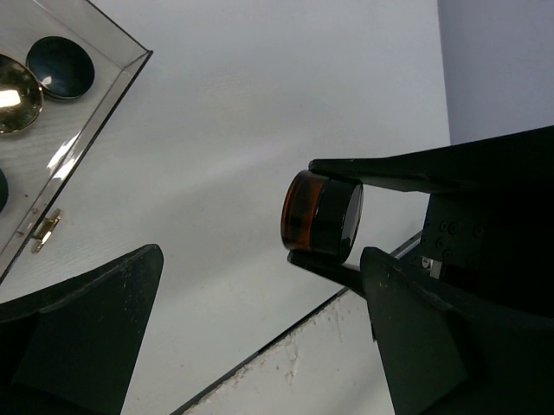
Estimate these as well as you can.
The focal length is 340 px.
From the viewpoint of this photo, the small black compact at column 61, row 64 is 10 in away.
